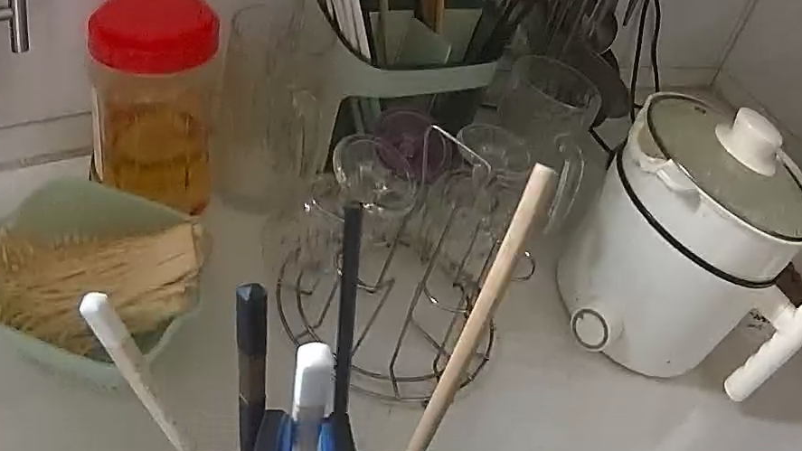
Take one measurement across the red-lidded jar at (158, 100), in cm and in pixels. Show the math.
Real span: about 8.5 cm
Edge pixels: (94, 98), (213, 103)
Span in the image = sqrt((213 - 94)^2 + (103 - 98)^2) = 119 px
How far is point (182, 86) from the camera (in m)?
0.445
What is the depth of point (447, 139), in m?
0.459
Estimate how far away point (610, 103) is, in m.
0.606
